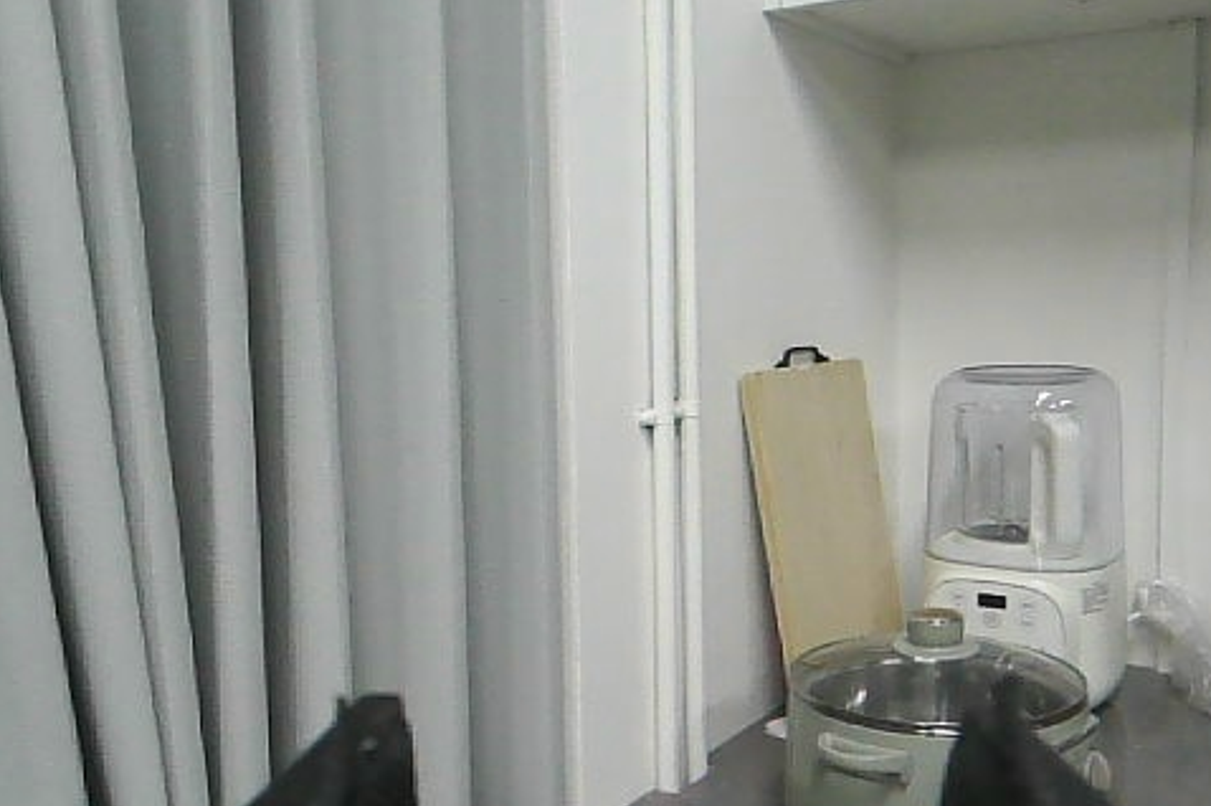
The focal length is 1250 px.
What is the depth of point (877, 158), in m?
1.56
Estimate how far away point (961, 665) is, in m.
1.03
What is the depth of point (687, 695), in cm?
118.0
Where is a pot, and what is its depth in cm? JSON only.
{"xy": [875, 703], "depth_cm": 103.3}
